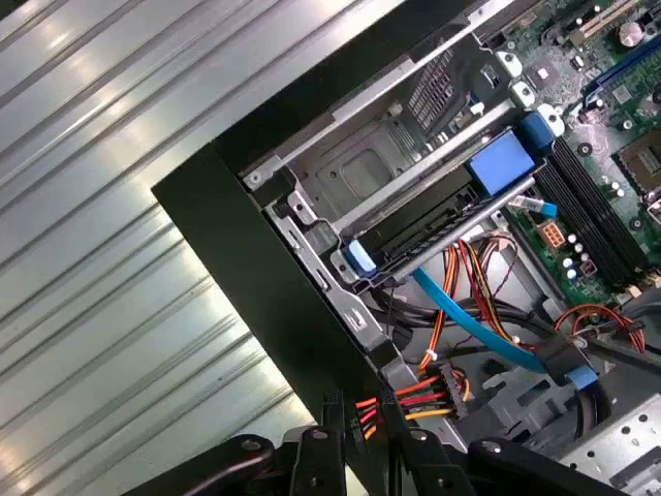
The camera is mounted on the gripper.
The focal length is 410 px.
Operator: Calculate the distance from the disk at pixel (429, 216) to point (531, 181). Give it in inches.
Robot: 2.2 inches
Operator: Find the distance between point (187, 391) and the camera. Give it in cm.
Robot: 36.0 centimetres
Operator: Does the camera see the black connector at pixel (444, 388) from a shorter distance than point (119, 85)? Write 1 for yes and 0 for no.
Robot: 1
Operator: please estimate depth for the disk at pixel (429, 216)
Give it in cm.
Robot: 20.1 centimetres
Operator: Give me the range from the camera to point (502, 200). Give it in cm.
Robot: 20.6 centimetres
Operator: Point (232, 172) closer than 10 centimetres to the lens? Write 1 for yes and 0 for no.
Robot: 0
